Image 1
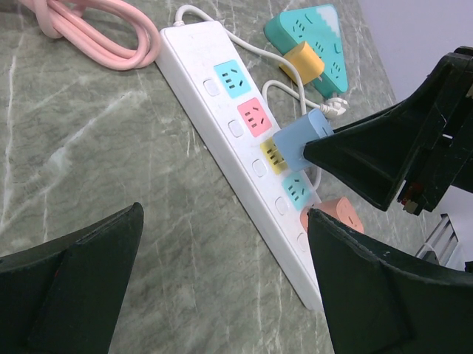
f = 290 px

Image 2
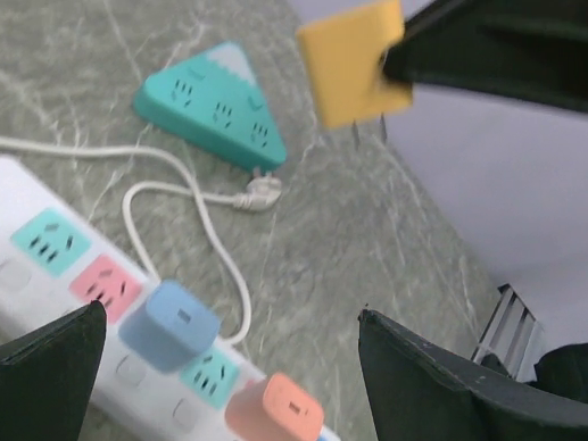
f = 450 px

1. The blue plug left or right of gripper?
left
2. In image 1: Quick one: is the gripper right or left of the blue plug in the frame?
left
